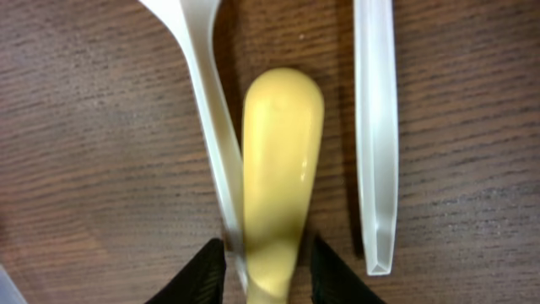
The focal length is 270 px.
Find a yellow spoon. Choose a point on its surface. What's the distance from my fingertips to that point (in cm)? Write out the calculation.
Where the fingertips would meet: at (266, 251), depth ≈ 9.5 cm
Yellow spoon: at (283, 110), depth ≈ 7.3 cm
Ahead = object depth − fingertip depth = 7.3 − 9.5 = -2.2 cm
Right of the fingertips ≈ 0.5 cm
Down from the fingertips ≈ -4.6 cm
Total distance = √(ahead² + right² + down²) = √((-2.2)² + 0.5² + (-4.6)²) = 5.1 cm
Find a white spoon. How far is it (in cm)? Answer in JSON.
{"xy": [186, 16], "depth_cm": 7.5}
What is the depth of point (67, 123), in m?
0.09
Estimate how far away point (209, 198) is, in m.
0.09
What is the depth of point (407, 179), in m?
0.09
